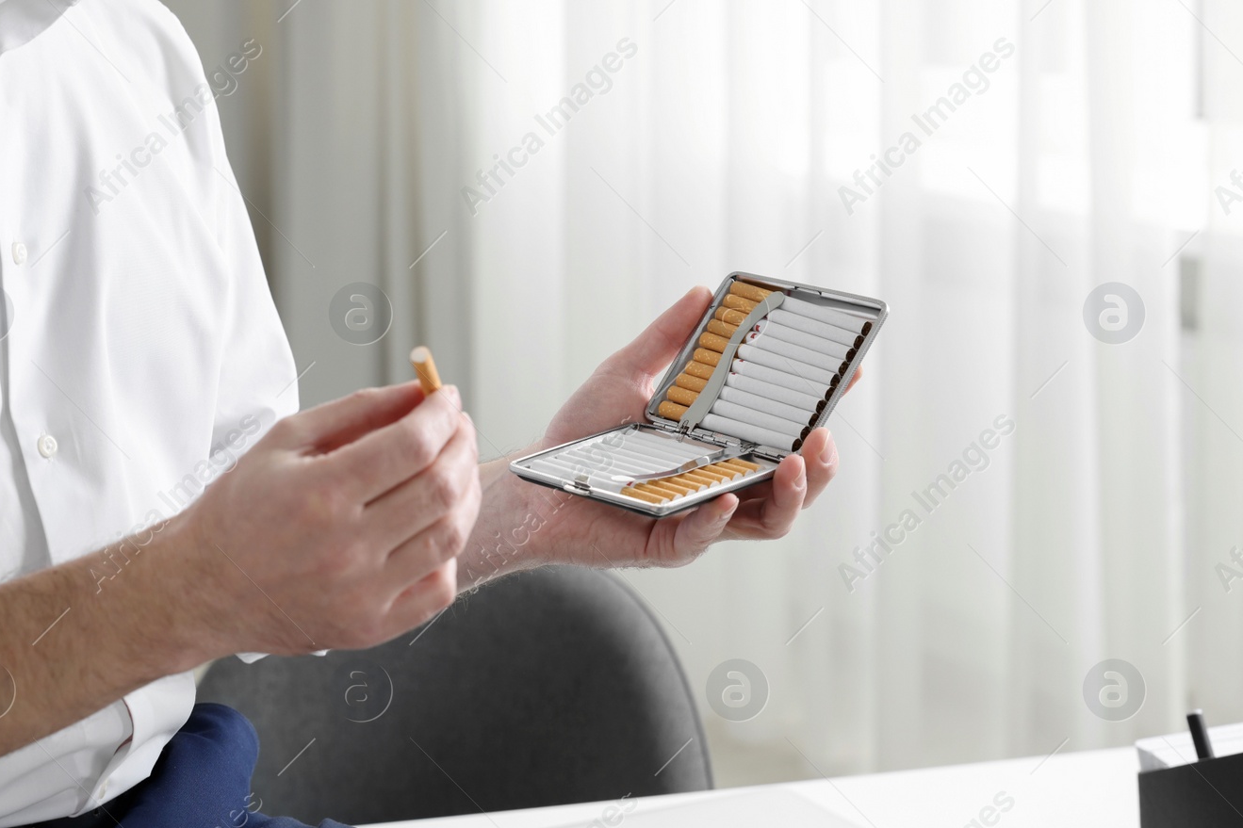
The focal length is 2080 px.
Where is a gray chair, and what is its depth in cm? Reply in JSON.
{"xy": [476, 707], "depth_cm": 170.2}
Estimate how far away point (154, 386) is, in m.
1.364
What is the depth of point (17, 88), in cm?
132.4
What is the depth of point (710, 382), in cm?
140.8
